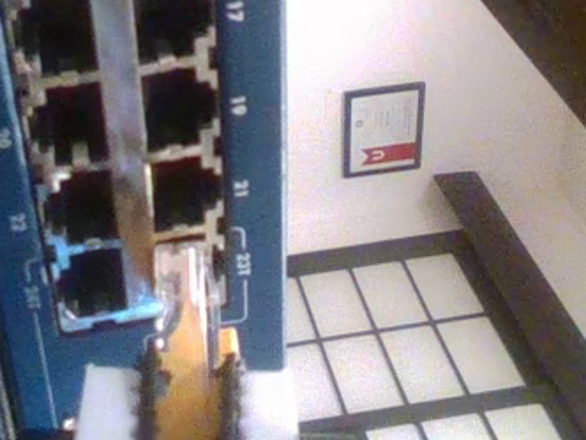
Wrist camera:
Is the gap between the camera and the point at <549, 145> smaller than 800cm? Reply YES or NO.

YES

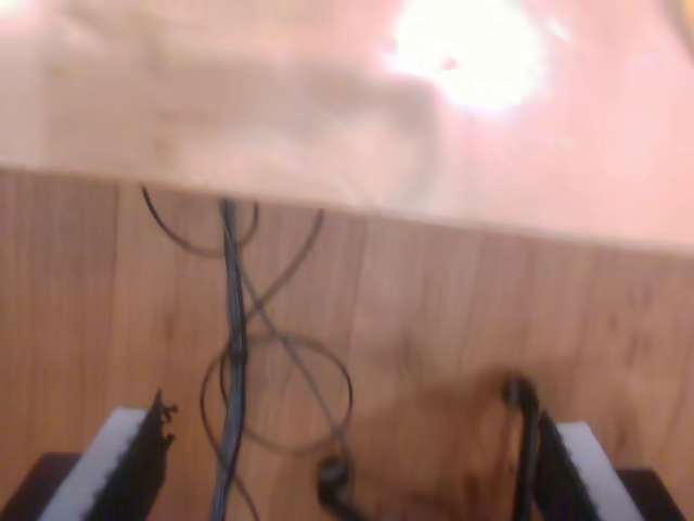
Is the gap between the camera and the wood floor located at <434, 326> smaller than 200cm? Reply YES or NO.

YES

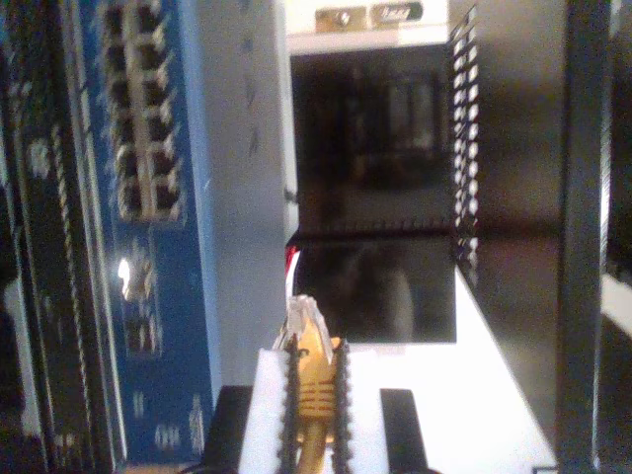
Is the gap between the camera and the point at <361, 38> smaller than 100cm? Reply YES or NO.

NO

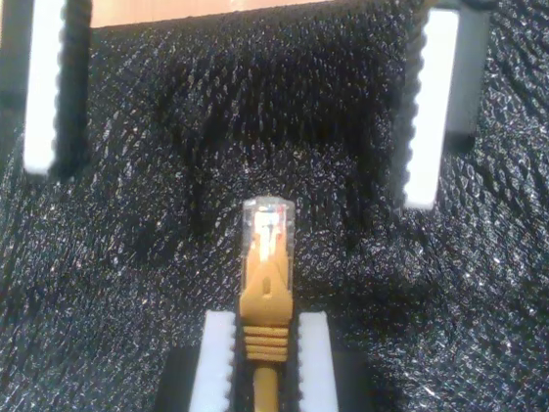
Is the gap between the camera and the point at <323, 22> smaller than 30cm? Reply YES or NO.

NO

